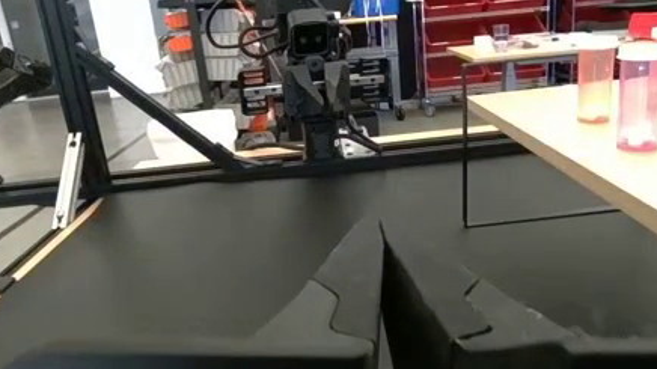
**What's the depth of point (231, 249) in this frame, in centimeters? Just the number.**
55.5

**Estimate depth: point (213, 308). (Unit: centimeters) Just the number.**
44.8

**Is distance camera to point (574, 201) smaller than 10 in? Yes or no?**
No

